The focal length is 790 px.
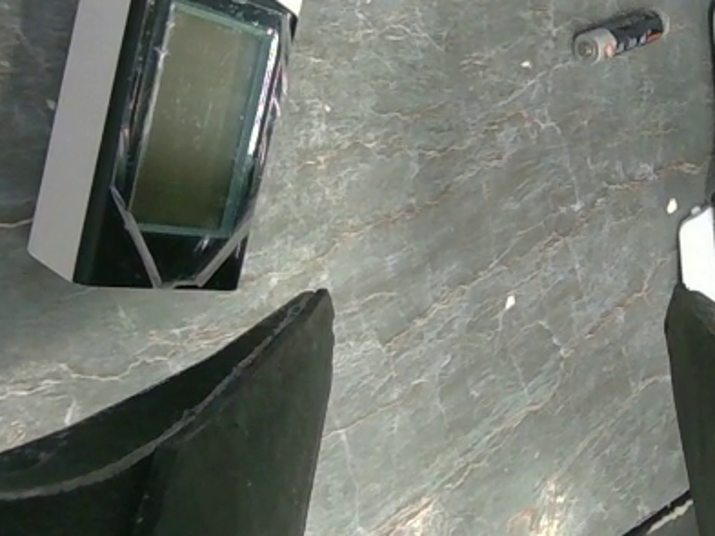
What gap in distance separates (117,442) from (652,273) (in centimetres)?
25.2

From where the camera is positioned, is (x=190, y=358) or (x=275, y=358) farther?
(x=190, y=358)

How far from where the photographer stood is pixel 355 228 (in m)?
0.195

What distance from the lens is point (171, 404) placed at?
9.9 cm

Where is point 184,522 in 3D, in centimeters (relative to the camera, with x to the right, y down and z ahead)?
(-1.7, 2.6, 8.6)

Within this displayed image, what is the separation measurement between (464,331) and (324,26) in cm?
10.1

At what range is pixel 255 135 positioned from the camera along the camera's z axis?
0.465 feet

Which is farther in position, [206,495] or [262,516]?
[262,516]

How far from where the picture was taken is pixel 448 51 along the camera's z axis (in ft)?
0.650

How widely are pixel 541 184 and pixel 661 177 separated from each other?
74mm

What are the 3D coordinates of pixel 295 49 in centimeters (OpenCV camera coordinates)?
(-1.3, -4.7, 17.1)

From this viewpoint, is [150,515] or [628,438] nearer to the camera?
[150,515]

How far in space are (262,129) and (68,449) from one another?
72 mm

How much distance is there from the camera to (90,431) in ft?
0.304

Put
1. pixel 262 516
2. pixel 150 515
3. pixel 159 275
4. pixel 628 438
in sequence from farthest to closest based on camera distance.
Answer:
1. pixel 628 438
2. pixel 159 275
3. pixel 262 516
4. pixel 150 515

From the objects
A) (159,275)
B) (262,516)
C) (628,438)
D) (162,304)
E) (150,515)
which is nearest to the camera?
(150,515)

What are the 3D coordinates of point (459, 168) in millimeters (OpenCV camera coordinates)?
(28, -27, 212)

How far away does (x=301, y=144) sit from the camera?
0.587ft

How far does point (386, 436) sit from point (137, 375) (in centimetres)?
7.8

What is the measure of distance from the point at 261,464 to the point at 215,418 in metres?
0.018

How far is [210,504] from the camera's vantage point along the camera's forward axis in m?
0.093

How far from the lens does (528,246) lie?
0.241m

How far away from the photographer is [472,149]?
213mm
